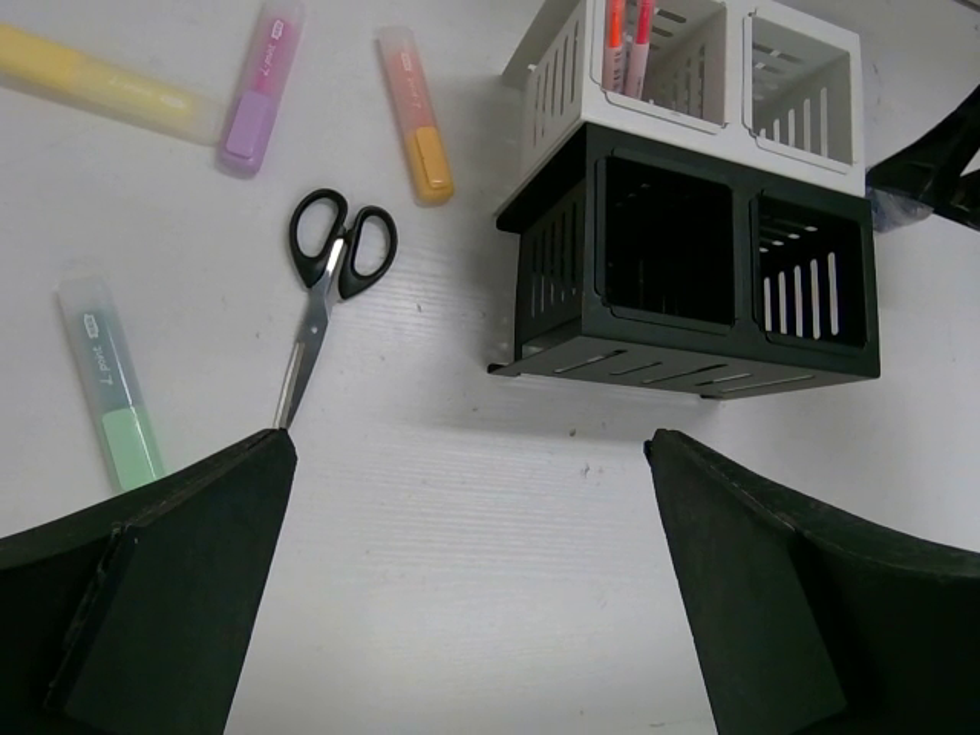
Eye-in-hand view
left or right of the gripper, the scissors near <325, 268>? Left, that's it.
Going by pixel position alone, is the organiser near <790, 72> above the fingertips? Yes.
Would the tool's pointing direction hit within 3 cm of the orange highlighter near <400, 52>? No.
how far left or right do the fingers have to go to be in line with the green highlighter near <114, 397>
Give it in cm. Something like 18.8 cm to the left.
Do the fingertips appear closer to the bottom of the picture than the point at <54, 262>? Yes.
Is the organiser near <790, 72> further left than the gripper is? No.
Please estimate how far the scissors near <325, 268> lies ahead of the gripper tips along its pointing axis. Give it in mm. Roughly 194 mm.
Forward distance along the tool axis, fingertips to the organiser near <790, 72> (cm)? I'd say 30.2 cm.
